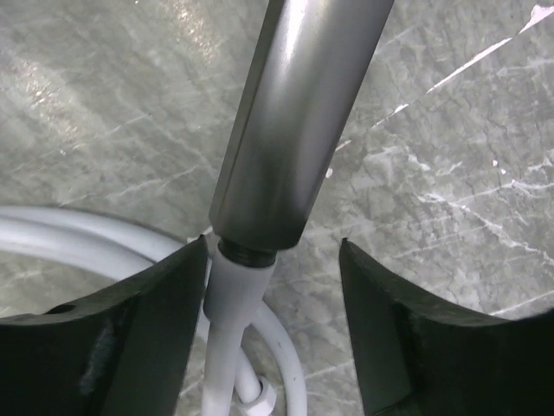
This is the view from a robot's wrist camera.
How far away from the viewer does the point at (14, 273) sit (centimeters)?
16.4 centimeters
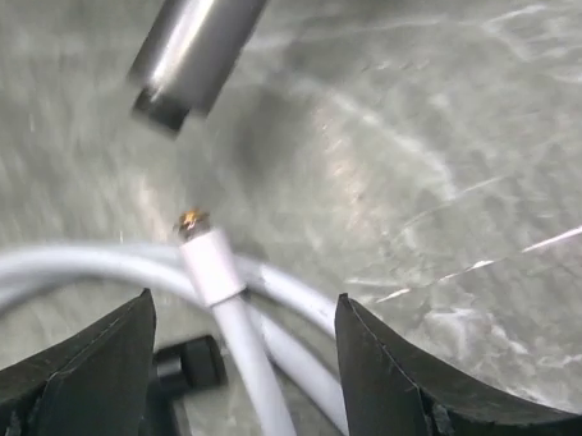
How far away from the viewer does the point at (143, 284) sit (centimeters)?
24.7 centimeters
